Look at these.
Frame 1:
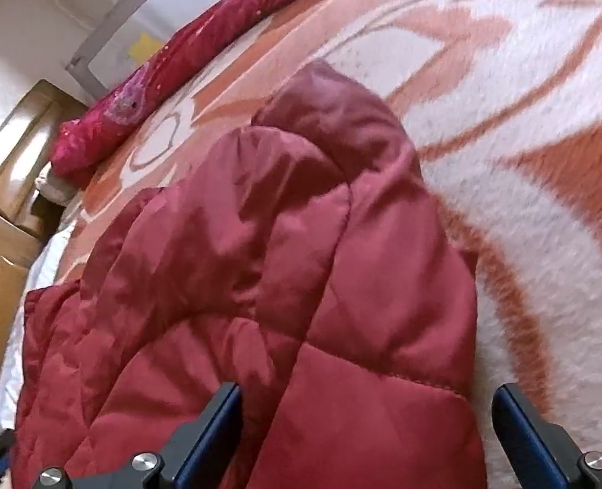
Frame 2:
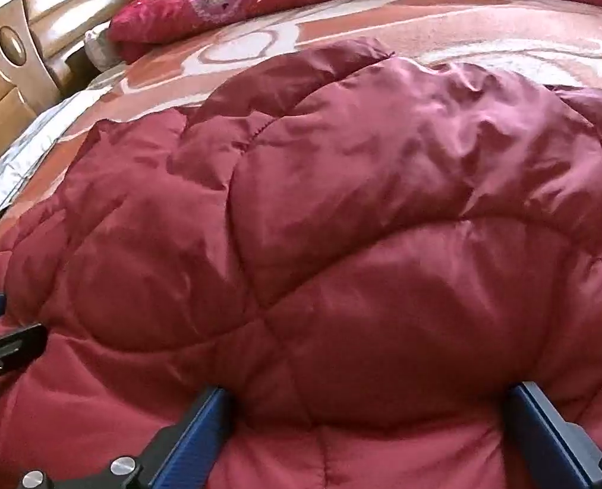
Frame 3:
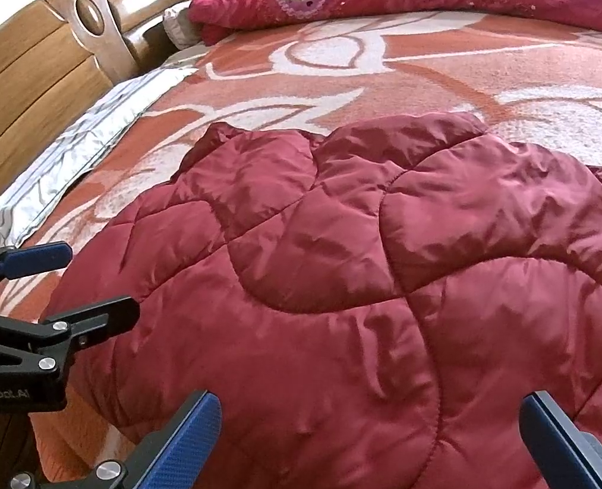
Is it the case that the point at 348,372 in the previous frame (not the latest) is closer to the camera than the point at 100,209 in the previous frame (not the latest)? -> Yes
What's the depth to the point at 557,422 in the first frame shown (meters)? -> Depth: 0.101 meters.
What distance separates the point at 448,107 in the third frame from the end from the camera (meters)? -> 0.251 meters or so.
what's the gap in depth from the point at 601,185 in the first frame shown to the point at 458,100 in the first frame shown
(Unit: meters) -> Around 0.112 meters deeper.
